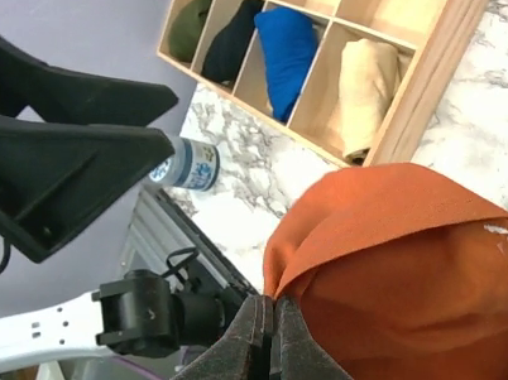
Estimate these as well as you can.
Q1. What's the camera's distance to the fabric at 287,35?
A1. It's about 0.495 m away.

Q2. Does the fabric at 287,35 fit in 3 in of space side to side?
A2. yes

